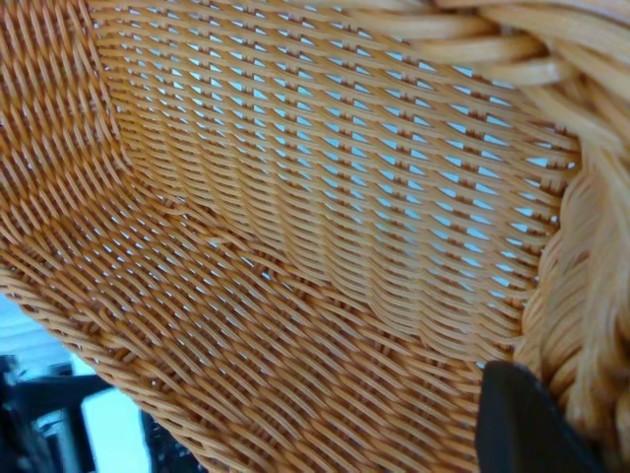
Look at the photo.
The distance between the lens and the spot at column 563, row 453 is 9 cm.
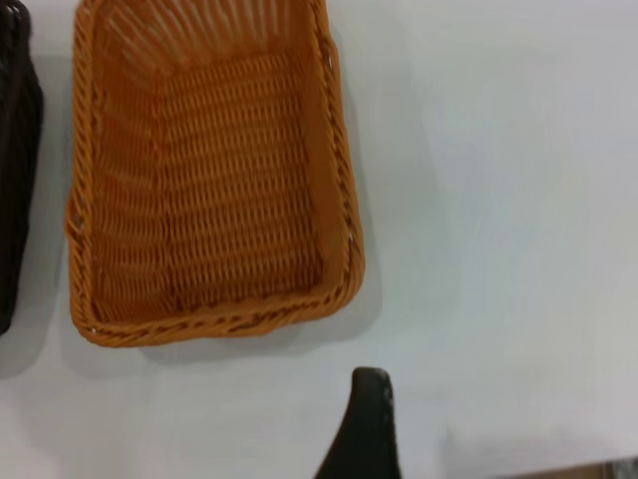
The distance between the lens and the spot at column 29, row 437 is 46 cm.
